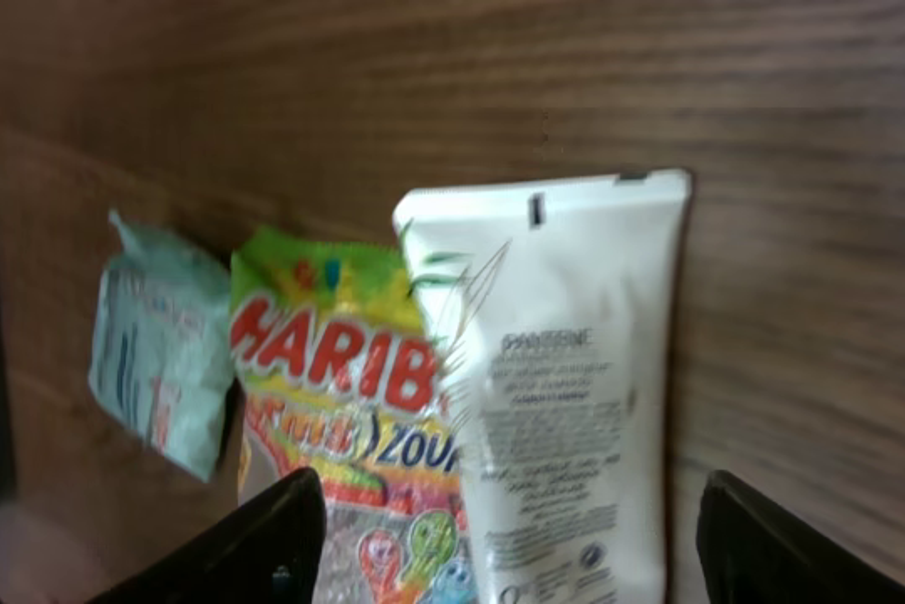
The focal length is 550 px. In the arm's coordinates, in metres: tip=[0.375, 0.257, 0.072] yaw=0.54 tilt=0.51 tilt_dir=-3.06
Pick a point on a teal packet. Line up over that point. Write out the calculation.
Teal packet: at (161, 371)
Where the gripper would land: (602, 395)
Gap right in the picture: about -0.191 m
Gap up in the picture: about -0.024 m (measured in the arm's xy plane; from this camera angle, the point appears above the landing spot)
Picture right, in the arm's axes = (cos(yaw), sin(yaw)) = (cos(0.54), sin(0.54)) = (0.858, 0.514)
Picture up, in the arm's axes = (-sin(yaw), cos(yaw)) = (-0.514, 0.858)
Move = gap right * picture right + gap up * picture up = -0.191 * (0.858, 0.514) + (-0.024) * (-0.514, 0.858) = (-0.152, -0.119) m
Goal = tip + move = (0.375, 0.257) + (-0.152, -0.119) = (0.223, 0.138) m
Length of the move = sqrt((-0.152)^2 + (-0.119)^2) = 0.193 m
Lined up to begin with (within 0.02 m)? 0.193 >= 0.02, so no
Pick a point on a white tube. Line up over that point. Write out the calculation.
White tube: at (540, 259)
Where the gripper would land: (602, 395)
Gap right in the picture: about -0.015 m
Gap up in the picture: about 0.035 m
Picture right, in the arm's axes = (cos(yaw), sin(yaw)) = (cos(0.54), sin(0.54)) = (0.858, 0.514)
Picture up, in the arm's axes = (-sin(yaw), cos(yaw)) = (-0.514, 0.858)
Move = gap right * picture right + gap up * picture up = -0.015 * (0.858, 0.514) + 0.035 * (-0.514, 0.858) = (-0.031, 0.022) m
Goal = tip + move = (0.375, 0.257) + (-0.031, 0.022) = (0.344, 0.279) m
Length of the move = sqrt((-0.031)^2 + 0.022^2) = 0.038 m
Lined up to begin with (within 0.02 m)? 0.038 >= 0.02, so no
